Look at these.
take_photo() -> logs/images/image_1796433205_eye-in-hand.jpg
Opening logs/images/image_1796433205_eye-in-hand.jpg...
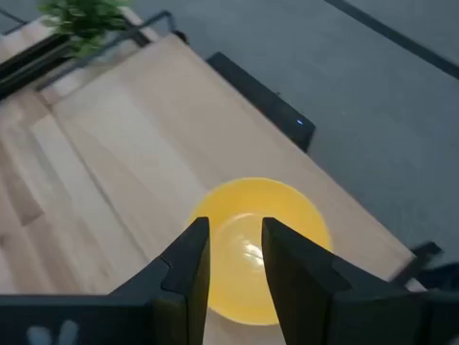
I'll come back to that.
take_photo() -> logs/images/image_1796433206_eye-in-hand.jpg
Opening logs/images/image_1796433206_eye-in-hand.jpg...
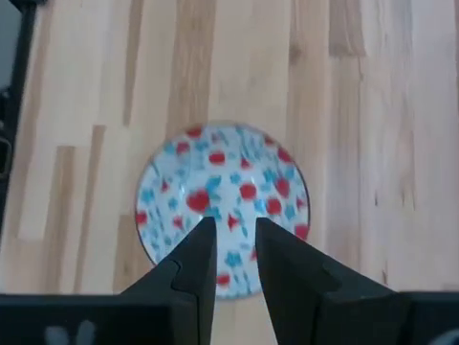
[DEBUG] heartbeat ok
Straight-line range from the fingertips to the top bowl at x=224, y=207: 15.0 cm.
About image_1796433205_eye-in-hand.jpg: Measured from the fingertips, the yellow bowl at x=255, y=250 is 18.4 cm away.
